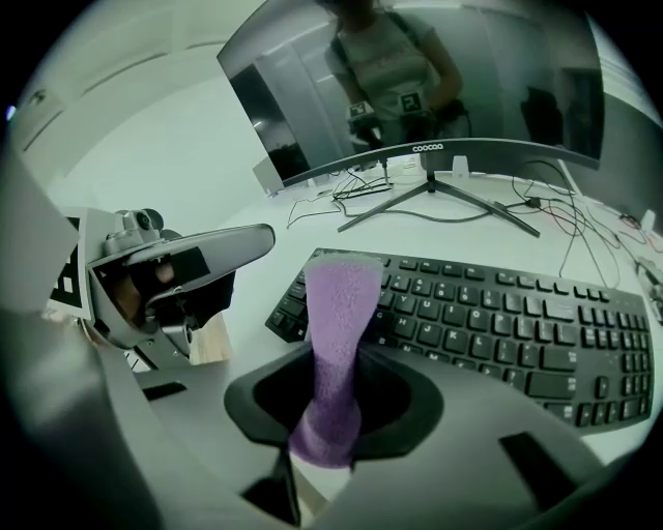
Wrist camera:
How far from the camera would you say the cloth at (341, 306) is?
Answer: 0.096 m
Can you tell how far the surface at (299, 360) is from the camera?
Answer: 0.076 m
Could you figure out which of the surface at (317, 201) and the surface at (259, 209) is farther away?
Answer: the surface at (259, 209)
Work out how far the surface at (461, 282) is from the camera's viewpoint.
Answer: 0.110 m
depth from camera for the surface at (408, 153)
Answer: 0.196 m
